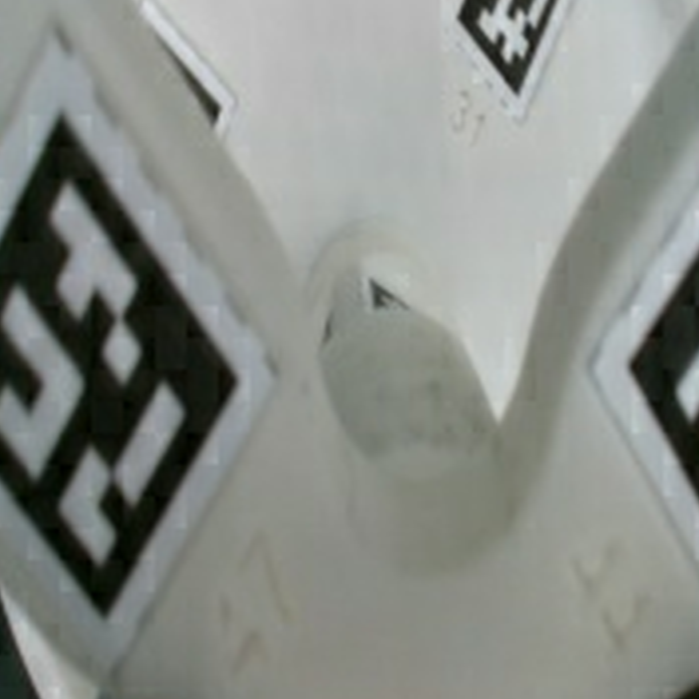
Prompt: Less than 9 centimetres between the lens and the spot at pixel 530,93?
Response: No

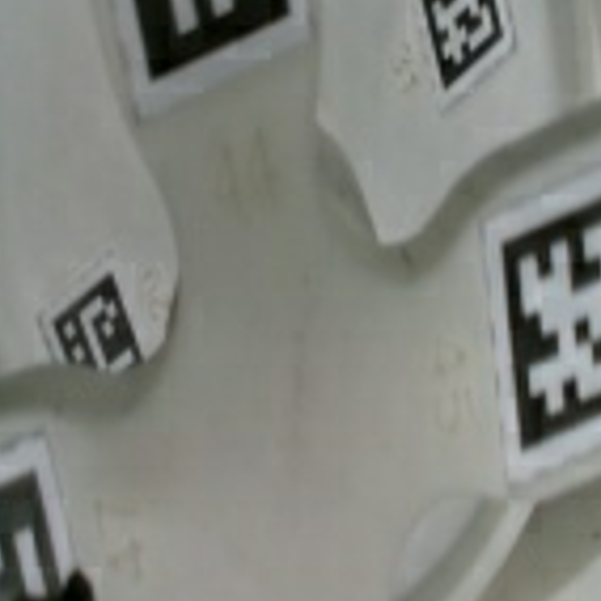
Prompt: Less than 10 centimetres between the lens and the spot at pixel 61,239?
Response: No

